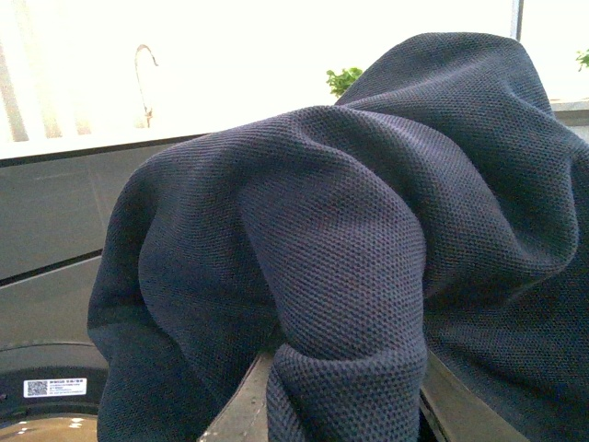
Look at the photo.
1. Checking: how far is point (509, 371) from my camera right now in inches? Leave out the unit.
3.6
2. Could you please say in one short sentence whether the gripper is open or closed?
The gripper appears to be closed on the fabric.
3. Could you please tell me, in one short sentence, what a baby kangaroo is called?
A baby kangaroo is called a joey.
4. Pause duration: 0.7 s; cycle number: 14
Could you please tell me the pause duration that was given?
0.7 s
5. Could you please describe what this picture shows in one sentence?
A bunched-up piece of dark navy textured fabric fills much of the view, with a grey panelled surface, a small white label with a QR code and a bright white background behind it.
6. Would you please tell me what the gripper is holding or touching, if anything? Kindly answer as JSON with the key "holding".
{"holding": "dark navy fabric"}
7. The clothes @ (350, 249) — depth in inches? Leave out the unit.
2.5
